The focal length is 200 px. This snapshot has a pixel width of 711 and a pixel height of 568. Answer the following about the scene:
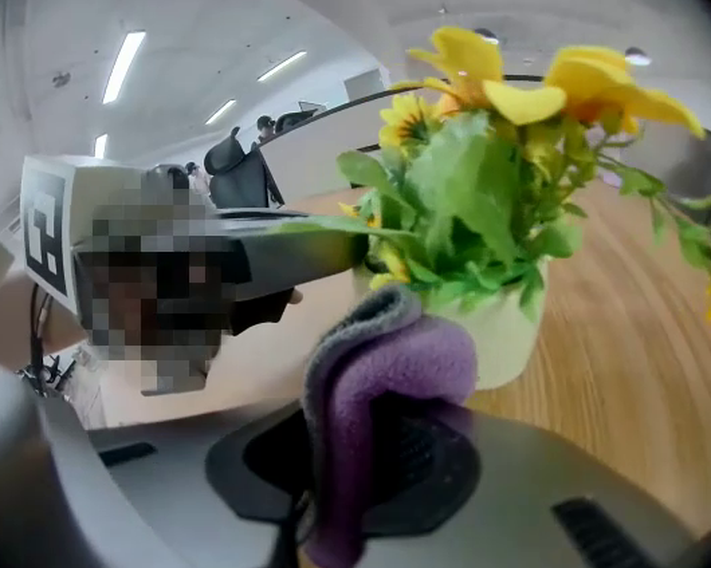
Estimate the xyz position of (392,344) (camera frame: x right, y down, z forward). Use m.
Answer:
(0.013, 0.022, 0.071)

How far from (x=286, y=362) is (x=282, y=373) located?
0.035ft

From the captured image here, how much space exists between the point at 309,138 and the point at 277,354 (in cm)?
65.4

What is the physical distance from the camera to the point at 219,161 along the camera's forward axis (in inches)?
31.70

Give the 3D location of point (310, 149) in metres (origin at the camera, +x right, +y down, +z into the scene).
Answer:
(-0.142, -0.440, 0.578)

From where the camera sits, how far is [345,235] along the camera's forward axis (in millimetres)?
91

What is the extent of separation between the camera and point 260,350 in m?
0.188

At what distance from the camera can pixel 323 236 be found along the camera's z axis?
0.085 m

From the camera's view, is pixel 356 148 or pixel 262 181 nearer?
pixel 356 148

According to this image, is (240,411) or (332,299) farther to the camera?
(332,299)

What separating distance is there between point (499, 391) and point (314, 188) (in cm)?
74.0

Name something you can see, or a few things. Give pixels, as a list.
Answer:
- cloth [380, 383]

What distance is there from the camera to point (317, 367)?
0.074 meters

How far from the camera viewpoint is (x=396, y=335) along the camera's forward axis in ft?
0.242

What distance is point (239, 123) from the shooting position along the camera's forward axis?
413.7 cm

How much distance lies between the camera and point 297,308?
0.733ft

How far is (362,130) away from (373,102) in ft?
0.277

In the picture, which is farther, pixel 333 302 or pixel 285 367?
pixel 333 302
